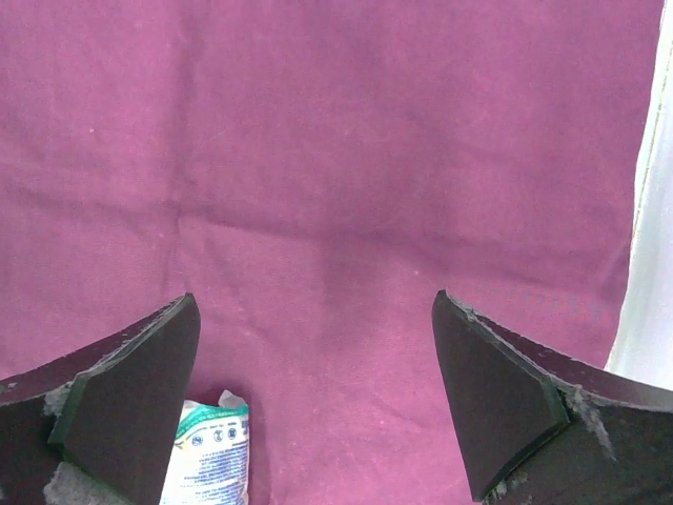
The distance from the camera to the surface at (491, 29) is 23.2 centimetres.
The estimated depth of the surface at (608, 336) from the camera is 25.5 centimetres.
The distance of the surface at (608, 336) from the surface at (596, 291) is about 2.6 centimetres.
